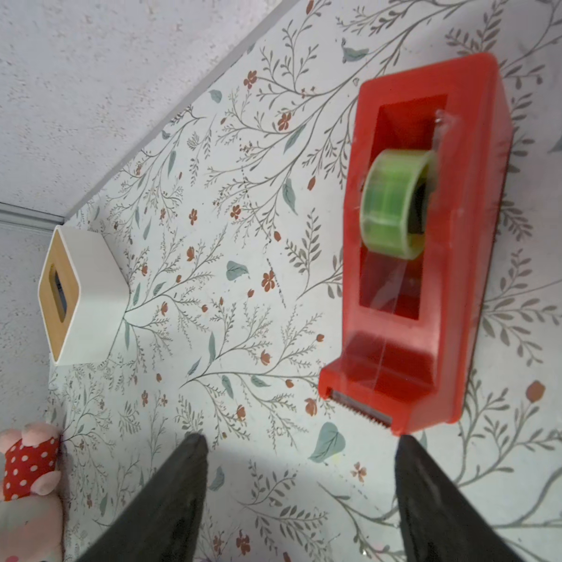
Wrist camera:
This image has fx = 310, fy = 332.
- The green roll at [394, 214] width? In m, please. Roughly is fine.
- 0.03 m
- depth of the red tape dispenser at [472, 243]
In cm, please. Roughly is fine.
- 13 cm
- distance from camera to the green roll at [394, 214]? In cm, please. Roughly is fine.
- 12 cm
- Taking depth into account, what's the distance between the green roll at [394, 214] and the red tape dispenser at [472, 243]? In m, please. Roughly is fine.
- 0.04 m
